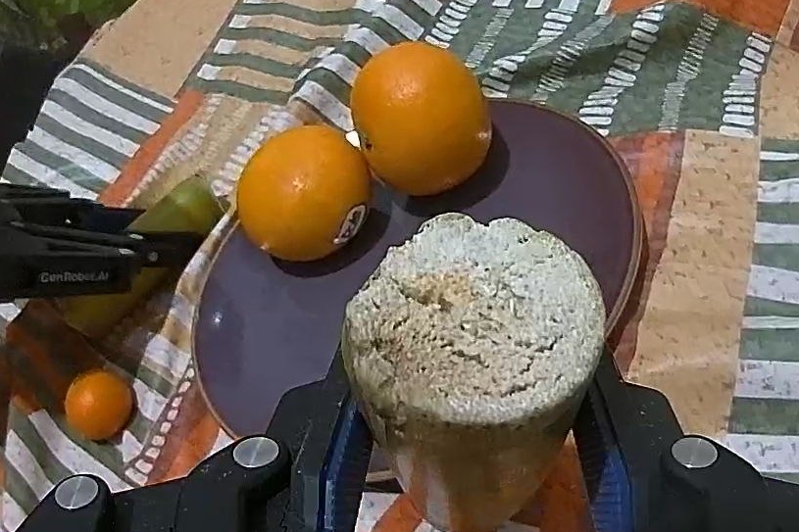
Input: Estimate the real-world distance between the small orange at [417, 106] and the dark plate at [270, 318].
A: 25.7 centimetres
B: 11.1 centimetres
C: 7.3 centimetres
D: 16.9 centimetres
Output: B
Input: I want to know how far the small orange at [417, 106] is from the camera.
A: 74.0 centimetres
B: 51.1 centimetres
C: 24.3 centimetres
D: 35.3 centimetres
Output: C
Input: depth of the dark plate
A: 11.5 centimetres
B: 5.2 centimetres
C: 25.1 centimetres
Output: C
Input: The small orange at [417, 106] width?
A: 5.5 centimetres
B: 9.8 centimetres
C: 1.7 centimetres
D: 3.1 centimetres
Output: A
